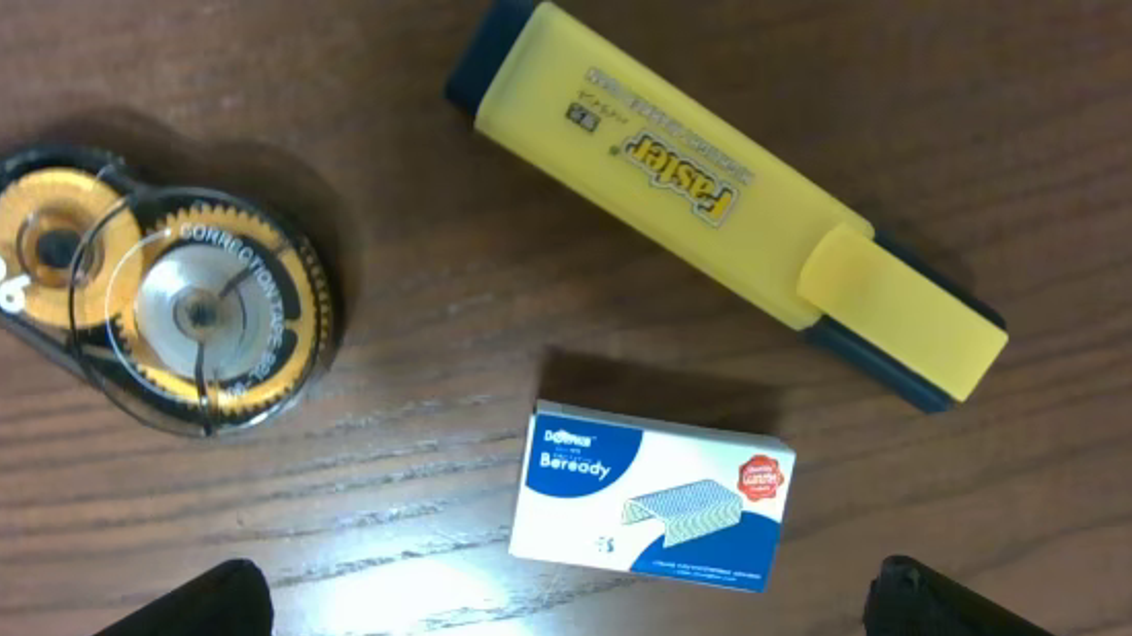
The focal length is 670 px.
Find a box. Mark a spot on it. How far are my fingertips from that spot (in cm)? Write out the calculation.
Where the fingertips would meet: pixel (558, 612), depth ≈ 9.5 cm
Box: pixel (651, 497), depth ≈ 12.9 cm
Forward = object depth - fingertip depth = 12.9 - 9.5 = 3.4 cm
Right of the fingertips ≈ 1.8 cm
Down from the fingertips ≈ -1.0 cm
Total distance = sqrt(forward^2 + right^2 + down^2) = sqrt(3.4^2 + 1.8^2 + (-1.0)^2) = 4.0 cm
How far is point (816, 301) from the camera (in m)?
0.124
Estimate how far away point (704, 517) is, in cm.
13.0
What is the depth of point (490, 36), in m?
0.119
